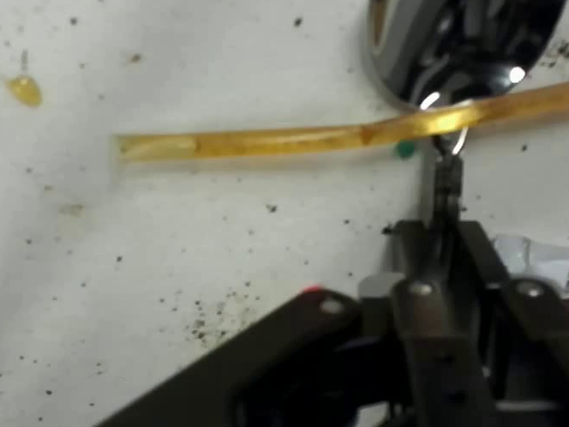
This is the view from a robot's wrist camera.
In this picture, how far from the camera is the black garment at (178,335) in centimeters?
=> I don't see the black garment anywhere in the frame.
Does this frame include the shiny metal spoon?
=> Yep.
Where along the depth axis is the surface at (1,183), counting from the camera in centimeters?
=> 14.6 cm from the camera.
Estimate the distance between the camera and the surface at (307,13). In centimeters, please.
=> It's about 13.6 cm away.
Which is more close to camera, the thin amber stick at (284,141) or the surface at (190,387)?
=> The surface at (190,387) is closest.
